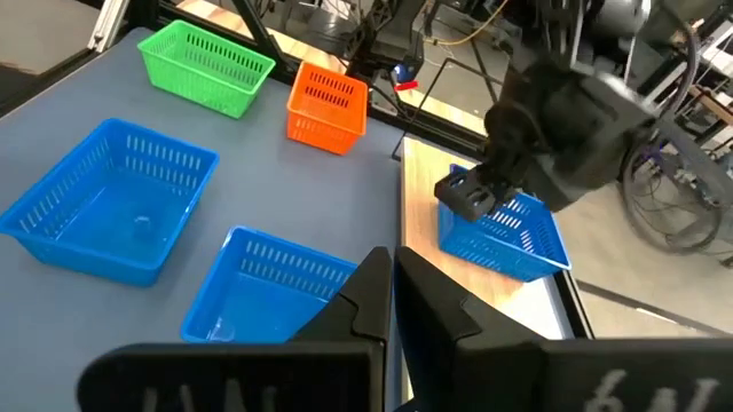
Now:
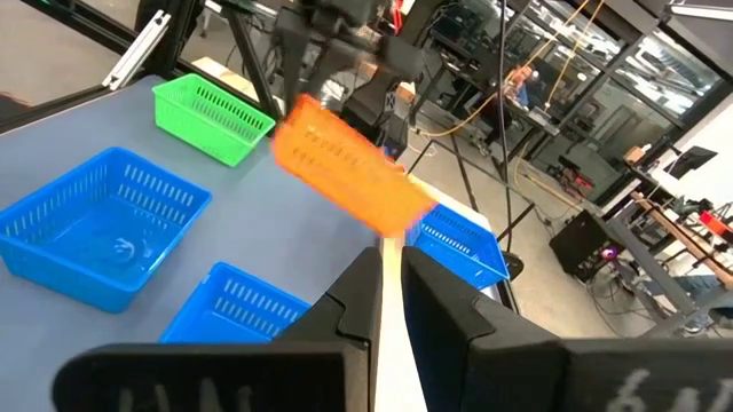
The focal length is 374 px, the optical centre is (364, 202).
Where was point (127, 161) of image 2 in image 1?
[127, 132]
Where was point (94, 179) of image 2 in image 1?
[97, 156]
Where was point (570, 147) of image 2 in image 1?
hidden
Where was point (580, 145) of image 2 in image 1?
hidden
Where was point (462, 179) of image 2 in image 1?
[486, 88]
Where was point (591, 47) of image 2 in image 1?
out of view
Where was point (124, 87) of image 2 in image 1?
[110, 47]
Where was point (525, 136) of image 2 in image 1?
hidden
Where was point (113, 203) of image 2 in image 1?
[123, 176]
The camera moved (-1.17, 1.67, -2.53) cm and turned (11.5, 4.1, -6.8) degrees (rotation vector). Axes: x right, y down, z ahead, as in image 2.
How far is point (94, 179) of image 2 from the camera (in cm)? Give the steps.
Match in image 1: (97, 156)
Lens distortion: small
Corrected for the turn = (97, 156) rotated by (-11.5, -4.1, 6.8) degrees = (62, 196)
Disparity in x = 62 − 94 = -32 px
Pixels from centre = 62 − 364 = -302 px
Depth = (focal length × move right − pixels from centre × move ahead) / disparity = (374 × (-1.17) − (-302) × (-2.53)) / (-32) = (-437.58 − 764.06) / (-32) = -1201.64 / (-32) = 37.6 cm
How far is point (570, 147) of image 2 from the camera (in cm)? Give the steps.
Match in image 1: hidden, so can't triangulate
Estimated depth ≈ 449.3 cm
